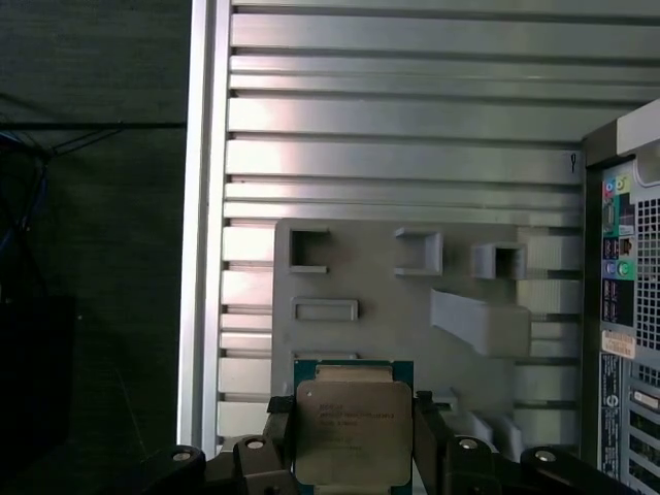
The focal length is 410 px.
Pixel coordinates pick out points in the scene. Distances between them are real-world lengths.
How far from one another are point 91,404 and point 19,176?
700 millimetres

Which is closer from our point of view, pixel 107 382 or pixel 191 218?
pixel 191 218

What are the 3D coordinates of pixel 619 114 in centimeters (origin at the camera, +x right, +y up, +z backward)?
(27.1, 12.7, -37.6)

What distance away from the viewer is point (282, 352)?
363 mm

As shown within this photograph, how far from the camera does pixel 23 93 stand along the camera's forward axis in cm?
125.1

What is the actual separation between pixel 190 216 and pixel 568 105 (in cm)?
36.5

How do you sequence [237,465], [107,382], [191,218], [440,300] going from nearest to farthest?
[237,465], [440,300], [191,218], [107,382]

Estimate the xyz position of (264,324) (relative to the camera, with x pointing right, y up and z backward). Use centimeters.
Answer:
(-5.8, -6.6, -37.4)

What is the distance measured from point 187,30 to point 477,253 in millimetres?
1261

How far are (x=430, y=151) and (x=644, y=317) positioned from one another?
0.706 ft

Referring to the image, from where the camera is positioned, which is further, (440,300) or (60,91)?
(60,91)

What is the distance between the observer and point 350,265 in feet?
1.203

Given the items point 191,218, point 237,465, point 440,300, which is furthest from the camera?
point 191,218

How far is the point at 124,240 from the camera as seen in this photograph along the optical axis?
48.27 inches

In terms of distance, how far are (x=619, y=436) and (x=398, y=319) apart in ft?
0.710

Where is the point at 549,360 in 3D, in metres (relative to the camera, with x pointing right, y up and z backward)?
(0.202, -0.099, -0.372)

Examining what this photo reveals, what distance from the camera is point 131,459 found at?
3.937 ft

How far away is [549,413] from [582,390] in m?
0.037

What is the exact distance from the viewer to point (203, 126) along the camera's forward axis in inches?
14.78

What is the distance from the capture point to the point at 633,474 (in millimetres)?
342

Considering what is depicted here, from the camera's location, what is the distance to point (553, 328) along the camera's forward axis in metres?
0.372

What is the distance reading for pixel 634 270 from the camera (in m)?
0.317

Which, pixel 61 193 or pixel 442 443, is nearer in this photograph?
pixel 442 443
